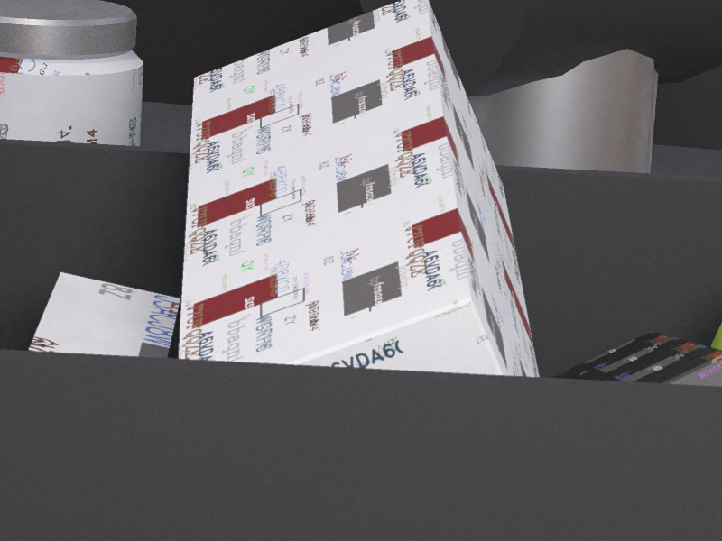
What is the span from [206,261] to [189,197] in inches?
1.69

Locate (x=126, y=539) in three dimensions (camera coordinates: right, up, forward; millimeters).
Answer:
(-51, -59, 614)

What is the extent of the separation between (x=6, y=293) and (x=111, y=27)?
219 mm

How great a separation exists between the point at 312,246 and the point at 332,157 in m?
0.048

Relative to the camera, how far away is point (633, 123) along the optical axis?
1030 millimetres

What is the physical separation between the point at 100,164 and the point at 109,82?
0.683 feet

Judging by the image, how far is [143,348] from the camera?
736 millimetres

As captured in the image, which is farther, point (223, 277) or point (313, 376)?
point (223, 277)

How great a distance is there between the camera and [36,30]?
1041mm

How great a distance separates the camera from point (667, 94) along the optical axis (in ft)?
5.269

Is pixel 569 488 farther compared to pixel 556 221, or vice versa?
pixel 556 221

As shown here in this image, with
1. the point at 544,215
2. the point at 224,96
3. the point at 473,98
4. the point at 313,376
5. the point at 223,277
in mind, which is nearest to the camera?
the point at 313,376

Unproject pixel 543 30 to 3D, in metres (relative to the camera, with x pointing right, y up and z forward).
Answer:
(0.064, 0.084, 0.982)

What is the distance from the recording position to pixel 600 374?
0.787 meters

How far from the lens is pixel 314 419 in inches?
23.96

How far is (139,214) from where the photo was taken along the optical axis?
85.5cm

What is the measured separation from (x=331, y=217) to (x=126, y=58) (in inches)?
15.69

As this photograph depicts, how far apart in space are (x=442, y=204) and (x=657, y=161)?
904mm

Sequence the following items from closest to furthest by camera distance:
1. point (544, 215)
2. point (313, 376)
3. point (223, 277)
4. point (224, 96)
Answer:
point (313, 376) < point (223, 277) < point (224, 96) < point (544, 215)

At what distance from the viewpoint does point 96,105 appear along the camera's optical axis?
41.47 inches

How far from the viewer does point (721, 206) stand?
85.7cm

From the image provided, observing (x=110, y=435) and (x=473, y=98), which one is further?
(x=473, y=98)

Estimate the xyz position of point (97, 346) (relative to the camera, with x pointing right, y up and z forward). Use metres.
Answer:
(-0.068, -0.020, 0.727)
